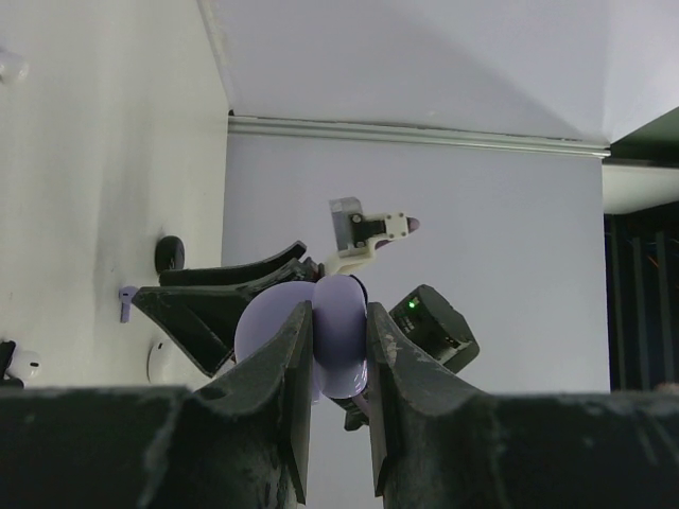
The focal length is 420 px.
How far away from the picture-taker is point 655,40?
0.659 m

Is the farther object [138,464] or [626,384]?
[626,384]

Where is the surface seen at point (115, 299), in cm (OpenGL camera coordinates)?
(-18.7, -3.7, -33.3)

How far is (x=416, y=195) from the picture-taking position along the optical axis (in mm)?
967

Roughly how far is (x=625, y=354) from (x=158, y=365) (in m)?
2.392

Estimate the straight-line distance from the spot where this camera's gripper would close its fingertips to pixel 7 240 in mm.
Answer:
178

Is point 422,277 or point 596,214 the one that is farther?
point 596,214

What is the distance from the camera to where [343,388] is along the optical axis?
0.475 ft

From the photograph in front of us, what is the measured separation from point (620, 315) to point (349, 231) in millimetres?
2396

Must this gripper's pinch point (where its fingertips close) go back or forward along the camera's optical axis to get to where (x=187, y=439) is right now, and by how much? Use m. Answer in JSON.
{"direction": "back", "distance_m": 0.117}

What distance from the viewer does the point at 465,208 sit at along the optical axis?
980 mm

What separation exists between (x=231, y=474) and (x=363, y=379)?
109 millimetres

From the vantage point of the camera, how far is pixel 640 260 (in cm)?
213.1

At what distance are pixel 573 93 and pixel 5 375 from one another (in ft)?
3.124

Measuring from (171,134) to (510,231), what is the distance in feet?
2.598

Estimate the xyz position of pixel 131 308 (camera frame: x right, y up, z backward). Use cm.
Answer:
(-19.2, -4.9, -36.7)

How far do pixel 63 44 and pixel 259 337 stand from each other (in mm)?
230

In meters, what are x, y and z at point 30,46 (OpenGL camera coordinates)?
(-0.169, 0.111, -0.219)

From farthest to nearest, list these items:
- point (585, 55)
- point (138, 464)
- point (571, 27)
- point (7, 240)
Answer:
1. point (585, 55)
2. point (571, 27)
3. point (7, 240)
4. point (138, 464)

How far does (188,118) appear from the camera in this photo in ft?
1.783

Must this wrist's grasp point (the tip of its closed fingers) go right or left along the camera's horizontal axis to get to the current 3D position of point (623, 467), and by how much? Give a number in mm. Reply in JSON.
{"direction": "right", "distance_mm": 23}

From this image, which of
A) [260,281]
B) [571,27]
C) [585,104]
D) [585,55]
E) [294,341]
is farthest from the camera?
[585,104]

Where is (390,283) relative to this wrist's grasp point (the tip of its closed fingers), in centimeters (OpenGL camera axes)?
(10.4, -4.9, -78.9)

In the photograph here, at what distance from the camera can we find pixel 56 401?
0.034 metres

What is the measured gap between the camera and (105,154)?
0.309 m

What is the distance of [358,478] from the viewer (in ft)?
2.875

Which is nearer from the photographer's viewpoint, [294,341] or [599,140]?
[294,341]
